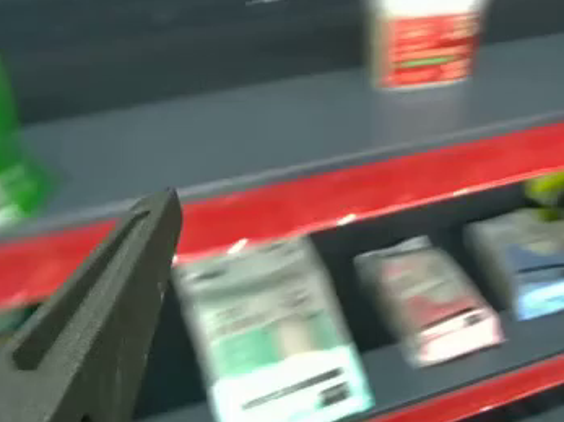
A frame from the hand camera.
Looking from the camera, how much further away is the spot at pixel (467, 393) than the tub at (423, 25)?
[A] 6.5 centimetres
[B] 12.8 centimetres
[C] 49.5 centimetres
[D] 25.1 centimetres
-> D
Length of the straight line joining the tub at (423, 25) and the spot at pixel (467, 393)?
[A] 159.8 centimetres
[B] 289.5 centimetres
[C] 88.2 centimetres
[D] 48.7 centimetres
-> D
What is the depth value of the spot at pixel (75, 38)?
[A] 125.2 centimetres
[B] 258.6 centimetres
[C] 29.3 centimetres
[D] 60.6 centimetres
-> D
